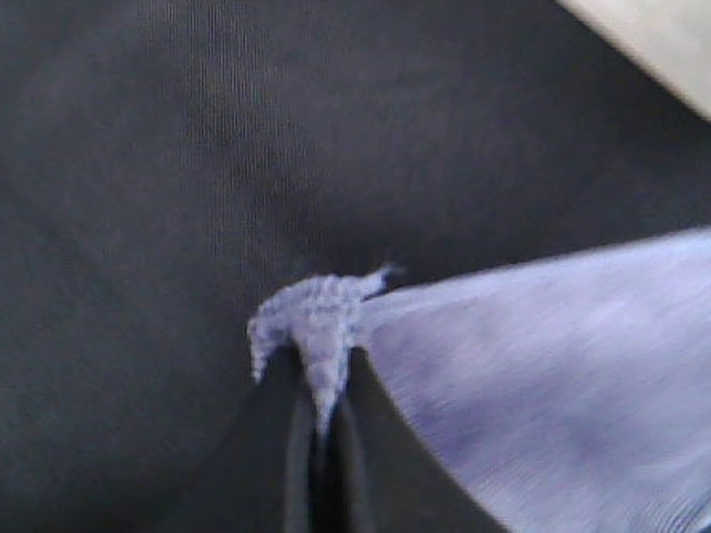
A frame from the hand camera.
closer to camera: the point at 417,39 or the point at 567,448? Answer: point at 567,448
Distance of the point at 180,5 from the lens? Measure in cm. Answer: 52.9
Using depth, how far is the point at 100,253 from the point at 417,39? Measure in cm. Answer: 25.1
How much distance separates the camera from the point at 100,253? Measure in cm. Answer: 48.0
